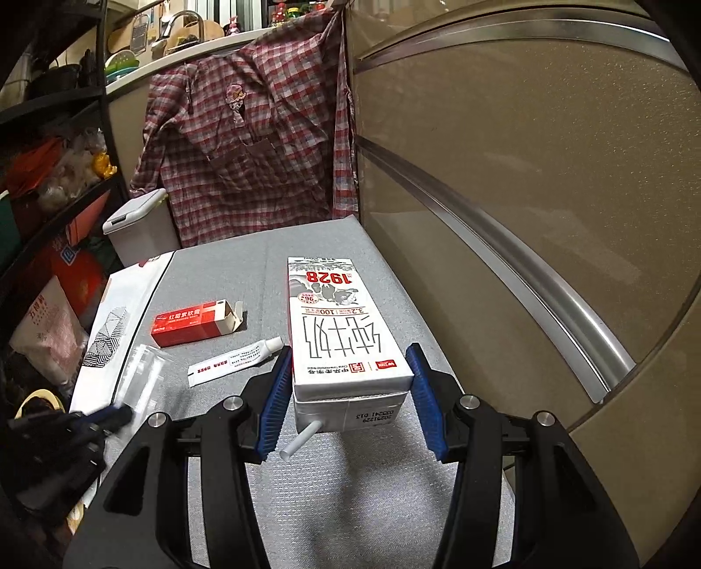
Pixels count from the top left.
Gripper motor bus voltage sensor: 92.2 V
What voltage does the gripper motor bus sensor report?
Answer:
92.2 V
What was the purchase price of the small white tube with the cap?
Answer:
The price of the tube cannot be determined from the photo.
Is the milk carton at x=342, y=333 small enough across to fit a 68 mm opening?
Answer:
yes
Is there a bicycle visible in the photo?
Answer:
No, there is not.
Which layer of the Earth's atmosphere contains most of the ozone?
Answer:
The stratosphere contains most of the ozone in the Earth's atmosphere.
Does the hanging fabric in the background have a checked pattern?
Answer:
Yes, it does.
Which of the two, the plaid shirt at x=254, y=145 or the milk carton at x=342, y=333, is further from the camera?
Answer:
plaid shirt
